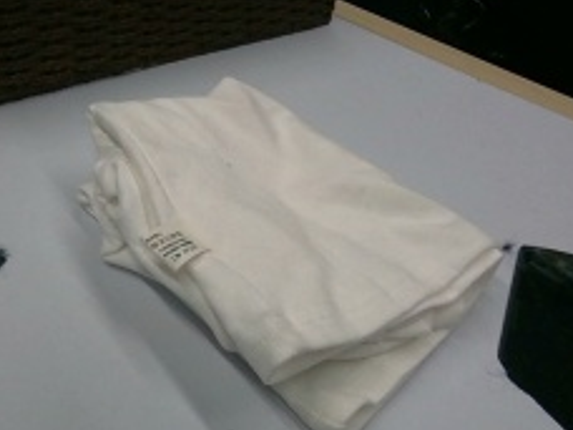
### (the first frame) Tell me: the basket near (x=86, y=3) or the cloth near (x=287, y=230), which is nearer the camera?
cloth

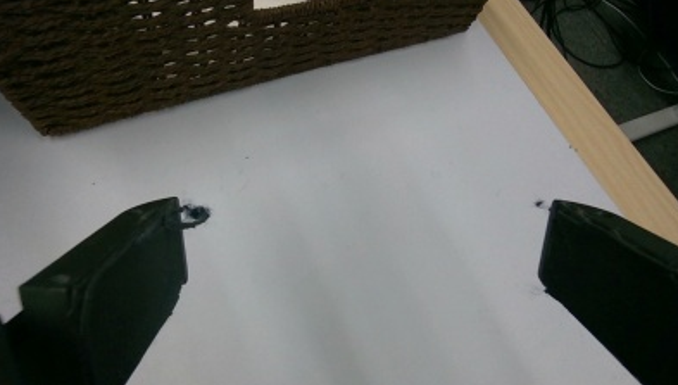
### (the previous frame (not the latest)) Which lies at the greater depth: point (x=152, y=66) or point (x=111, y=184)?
point (x=152, y=66)

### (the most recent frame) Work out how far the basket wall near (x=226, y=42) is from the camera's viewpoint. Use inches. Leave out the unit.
9.6

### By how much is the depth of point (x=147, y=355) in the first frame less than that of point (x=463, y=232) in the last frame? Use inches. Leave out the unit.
2.7

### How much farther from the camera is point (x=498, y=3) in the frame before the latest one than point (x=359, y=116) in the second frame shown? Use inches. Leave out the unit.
65.2

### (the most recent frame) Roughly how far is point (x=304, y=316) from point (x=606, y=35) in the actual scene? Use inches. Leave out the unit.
67.6

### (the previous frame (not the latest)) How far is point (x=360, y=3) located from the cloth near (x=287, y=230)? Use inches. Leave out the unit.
73.3

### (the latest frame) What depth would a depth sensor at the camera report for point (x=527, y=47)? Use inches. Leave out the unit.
15.4

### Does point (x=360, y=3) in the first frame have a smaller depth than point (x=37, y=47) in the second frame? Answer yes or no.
no

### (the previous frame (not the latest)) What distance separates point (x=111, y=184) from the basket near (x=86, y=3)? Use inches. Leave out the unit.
7.1

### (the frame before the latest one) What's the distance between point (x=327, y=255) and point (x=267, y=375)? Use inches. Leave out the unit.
2.5

